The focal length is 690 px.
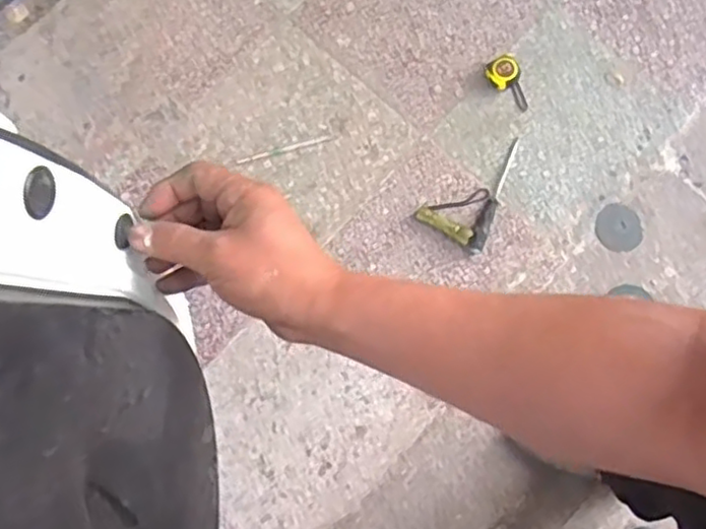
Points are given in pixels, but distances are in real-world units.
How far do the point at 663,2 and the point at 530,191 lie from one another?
0.512m

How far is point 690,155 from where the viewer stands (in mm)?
1314

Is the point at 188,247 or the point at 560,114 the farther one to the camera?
the point at 560,114

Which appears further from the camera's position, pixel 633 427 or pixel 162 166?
pixel 162 166

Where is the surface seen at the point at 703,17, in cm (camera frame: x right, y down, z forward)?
(74.5, -52.4, 134.2)

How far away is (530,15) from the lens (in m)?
1.398

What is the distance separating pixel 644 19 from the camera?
1.359 m

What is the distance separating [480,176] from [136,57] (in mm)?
768

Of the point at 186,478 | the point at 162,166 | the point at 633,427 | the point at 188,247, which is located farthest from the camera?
the point at 162,166

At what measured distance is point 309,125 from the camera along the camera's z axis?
142.8 cm

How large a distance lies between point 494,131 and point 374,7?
0.378 metres

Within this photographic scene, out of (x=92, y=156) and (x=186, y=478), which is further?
(x=92, y=156)

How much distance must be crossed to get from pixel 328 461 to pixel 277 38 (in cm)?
86.8

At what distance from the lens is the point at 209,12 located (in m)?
1.485

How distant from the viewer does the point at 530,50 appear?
1.389m

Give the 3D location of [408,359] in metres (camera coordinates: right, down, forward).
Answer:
(0.036, 0.058, 0.427)

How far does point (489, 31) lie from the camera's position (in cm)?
140.9

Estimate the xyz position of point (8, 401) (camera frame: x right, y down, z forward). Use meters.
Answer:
(-0.142, 0.056, 0.316)

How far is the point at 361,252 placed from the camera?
1383mm

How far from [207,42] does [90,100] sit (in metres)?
0.266

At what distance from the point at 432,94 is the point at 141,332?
1081 mm

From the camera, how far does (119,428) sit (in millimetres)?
418

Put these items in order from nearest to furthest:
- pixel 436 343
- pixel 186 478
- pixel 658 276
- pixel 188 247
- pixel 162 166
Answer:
pixel 436 343 → pixel 188 247 → pixel 186 478 → pixel 658 276 → pixel 162 166
